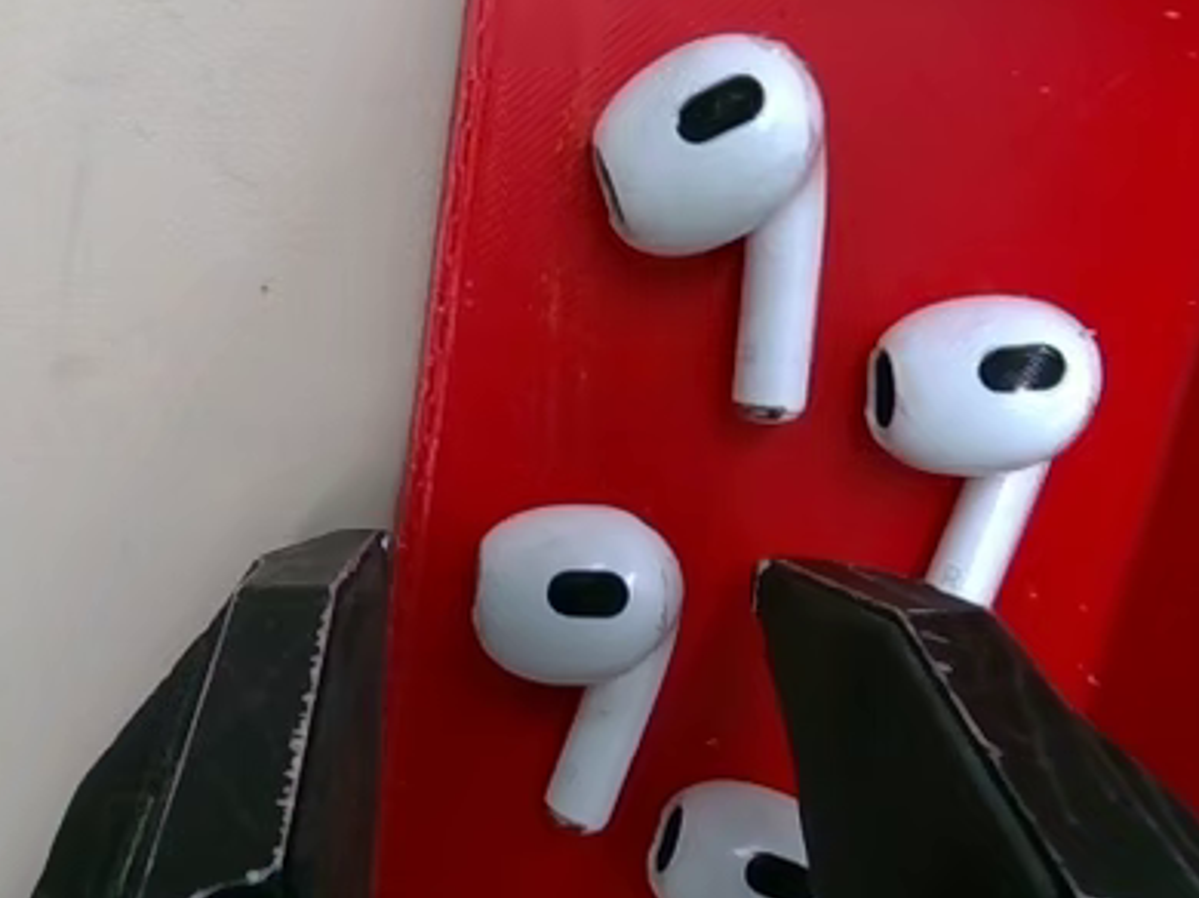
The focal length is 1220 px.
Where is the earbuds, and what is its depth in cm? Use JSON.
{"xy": [576, 604], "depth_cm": 9.8}
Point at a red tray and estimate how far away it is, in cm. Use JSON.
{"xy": [966, 47], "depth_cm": 10.2}
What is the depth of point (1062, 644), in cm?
11.7
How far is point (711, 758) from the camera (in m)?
0.115
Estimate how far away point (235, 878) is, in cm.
6.2
